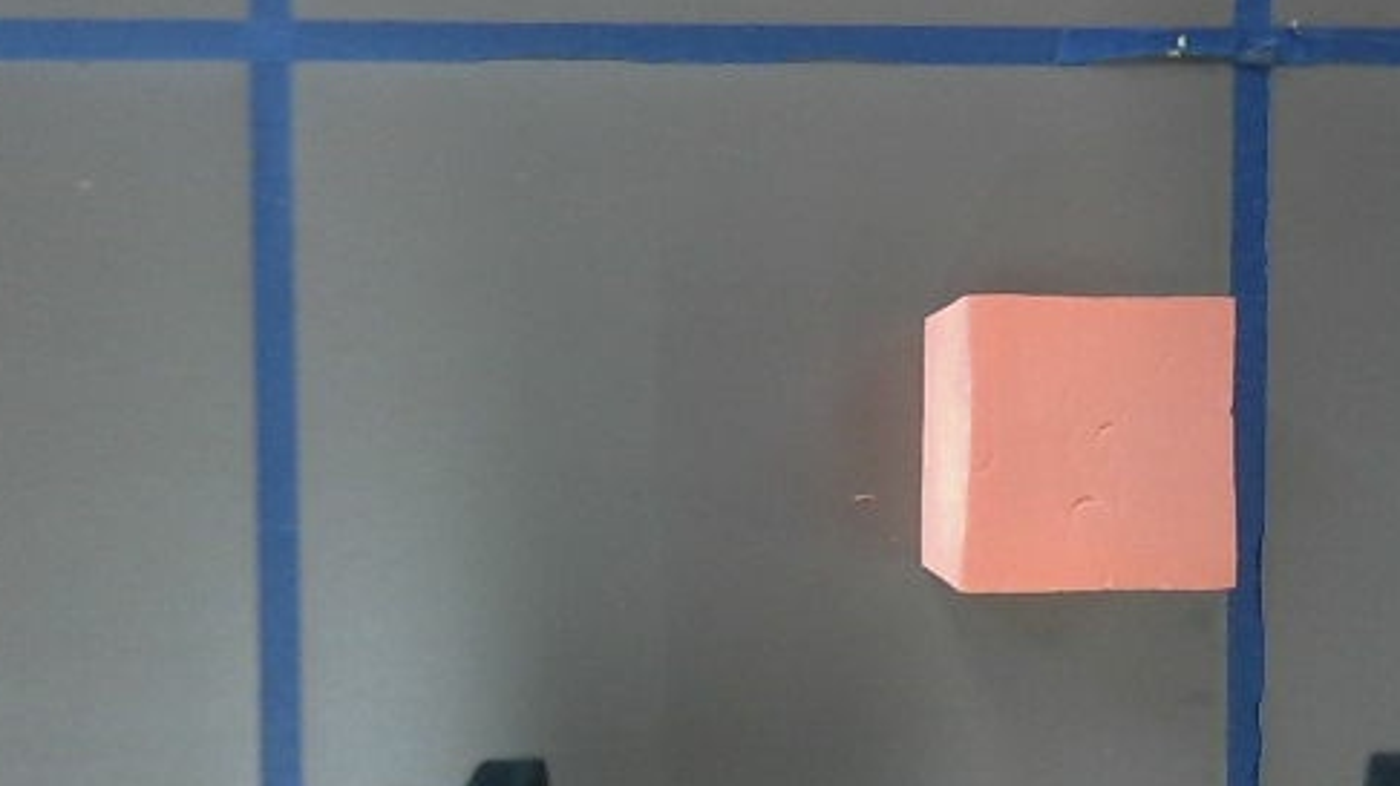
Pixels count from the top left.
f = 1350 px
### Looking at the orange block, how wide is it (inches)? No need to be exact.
About 3 in, judging by the image.

